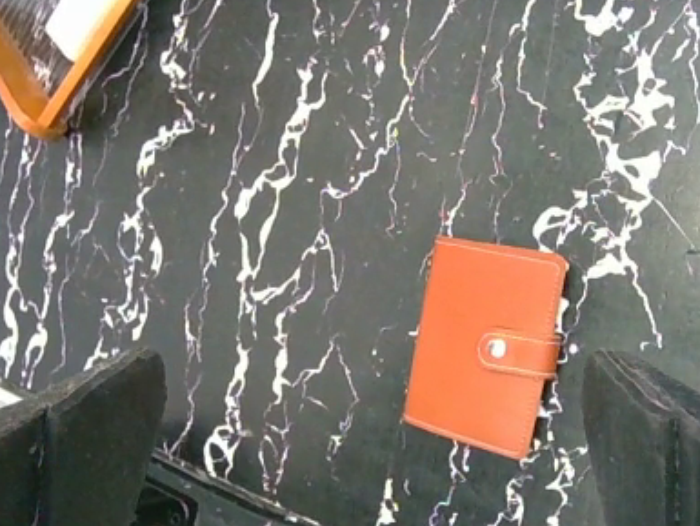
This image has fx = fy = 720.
The spot at pixel (x=337, y=177) sits 45.1 centimetres from the camera.
The Euclidean distance from the spot at pixel (x=259, y=181) to the spot at pixel (x=115, y=410) measures 37.0 centimetres.
The spot at pixel (x=115, y=90) lies at a distance from the spot at pixel (x=342, y=212) of about 24.5 centimetres.
Of the spot at pixel (x=115, y=410) and the spot at pixel (x=684, y=255), nearest the camera position is the spot at pixel (x=115, y=410).
The estimated depth of the spot at pixel (x=653, y=465) from the camera is 10.6 centimetres.
Between the spot at pixel (x=115, y=90) and the spot at pixel (x=259, y=181), the greater distance from the camera belongs to the spot at pixel (x=115, y=90).
The z-distance from the camera to the spot at pixel (x=342, y=212) is 44.7 centimetres.
A straight line from the spot at pixel (x=337, y=177) to the spot at pixel (x=653, y=465) would be 35.9 centimetres long.
